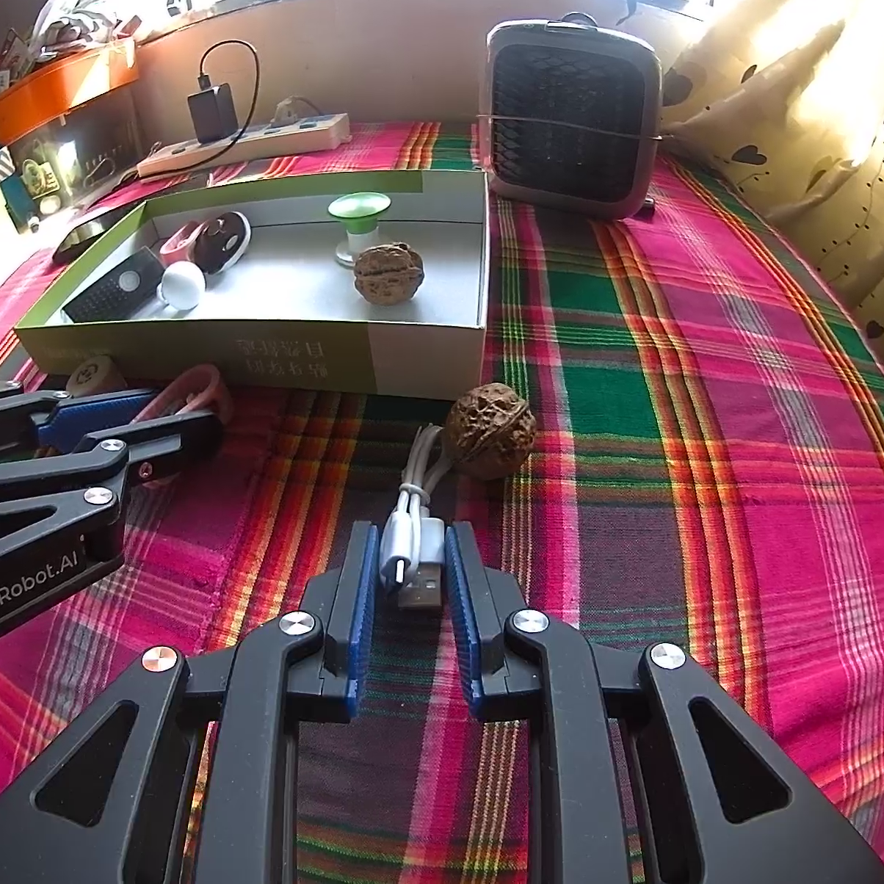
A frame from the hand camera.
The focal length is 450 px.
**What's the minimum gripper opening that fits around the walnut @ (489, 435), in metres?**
0.027m

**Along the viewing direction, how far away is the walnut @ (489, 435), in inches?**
5.1in

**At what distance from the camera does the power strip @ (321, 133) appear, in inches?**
14.8in

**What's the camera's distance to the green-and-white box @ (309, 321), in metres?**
0.143m

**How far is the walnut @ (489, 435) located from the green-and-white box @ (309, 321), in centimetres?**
6.8cm

